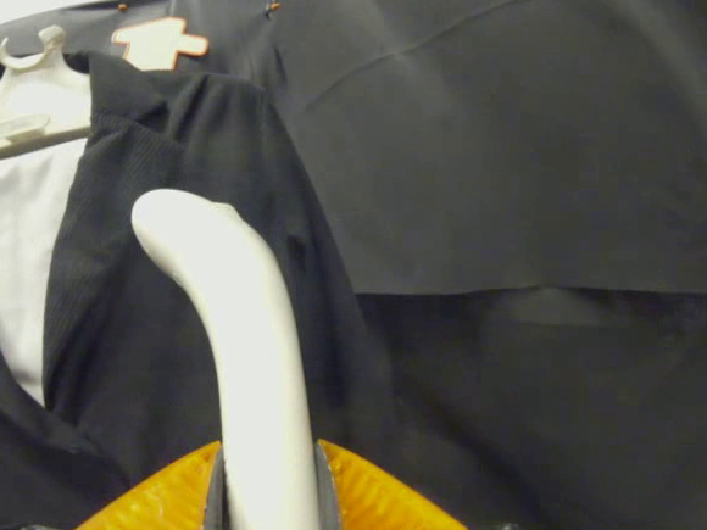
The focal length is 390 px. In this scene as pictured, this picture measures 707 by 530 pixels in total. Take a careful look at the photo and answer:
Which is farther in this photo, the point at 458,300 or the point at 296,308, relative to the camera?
the point at 458,300

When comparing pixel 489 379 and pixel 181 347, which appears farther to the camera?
pixel 489 379

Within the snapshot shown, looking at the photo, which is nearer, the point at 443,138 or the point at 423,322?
the point at 443,138

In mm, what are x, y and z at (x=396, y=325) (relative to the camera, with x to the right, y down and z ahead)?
(75, 116, 654)

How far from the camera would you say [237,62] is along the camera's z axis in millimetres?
729

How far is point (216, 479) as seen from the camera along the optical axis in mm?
98

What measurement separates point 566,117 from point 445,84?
0.169 metres

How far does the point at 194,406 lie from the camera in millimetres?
223

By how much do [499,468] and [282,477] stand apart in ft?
2.056

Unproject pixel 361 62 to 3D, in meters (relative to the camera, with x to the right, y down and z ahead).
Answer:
(0.029, -0.362, 0.539)

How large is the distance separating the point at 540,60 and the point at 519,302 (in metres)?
0.323

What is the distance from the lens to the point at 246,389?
115 mm

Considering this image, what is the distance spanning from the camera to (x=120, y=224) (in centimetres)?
20.2

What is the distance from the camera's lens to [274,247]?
0.869 feet

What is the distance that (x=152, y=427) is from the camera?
0.680ft

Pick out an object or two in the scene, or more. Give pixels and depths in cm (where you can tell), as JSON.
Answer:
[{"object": "dark ribbed jacket", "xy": [145, 328], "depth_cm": 21.5}, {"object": "pale hanger", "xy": [23, 109]}]

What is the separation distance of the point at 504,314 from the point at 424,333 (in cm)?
16.4

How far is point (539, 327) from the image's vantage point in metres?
0.427
